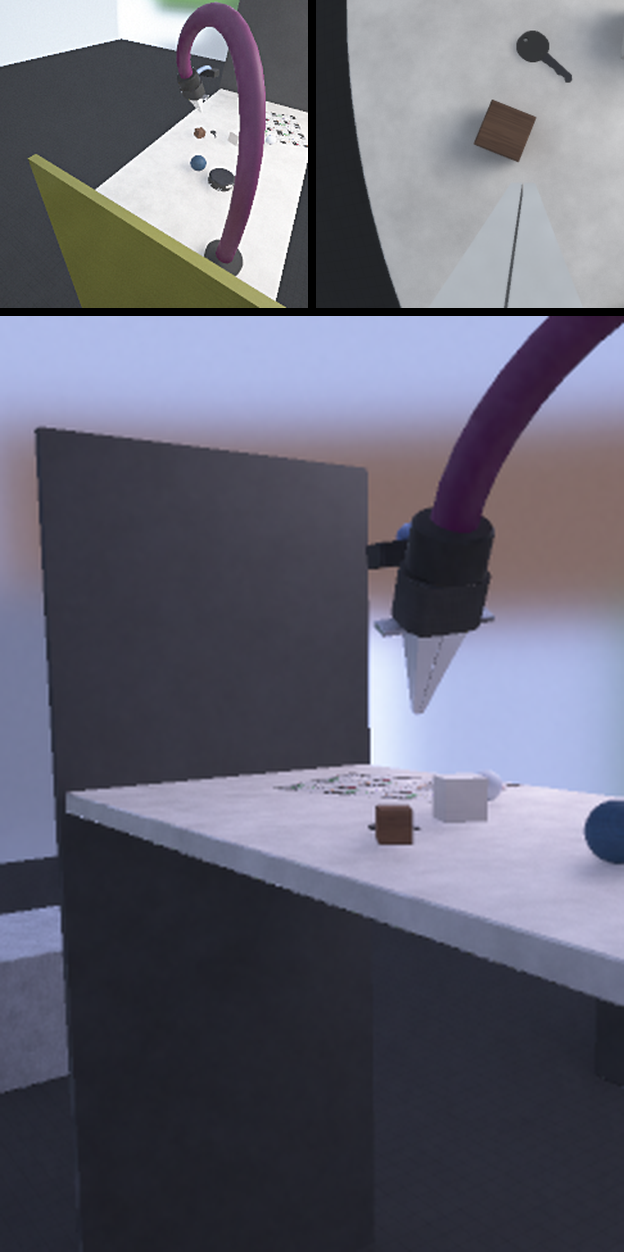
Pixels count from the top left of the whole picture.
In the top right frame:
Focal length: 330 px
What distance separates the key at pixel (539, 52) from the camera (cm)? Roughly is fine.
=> 26 cm.
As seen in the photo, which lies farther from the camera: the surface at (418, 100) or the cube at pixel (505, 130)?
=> The surface at (418, 100).
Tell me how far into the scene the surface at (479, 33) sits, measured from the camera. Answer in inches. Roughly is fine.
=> 11 in.
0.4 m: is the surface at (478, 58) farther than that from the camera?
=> No.
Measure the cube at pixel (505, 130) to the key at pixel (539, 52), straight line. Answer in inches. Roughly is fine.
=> 3 in.
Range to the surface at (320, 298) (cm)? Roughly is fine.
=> 126 cm.
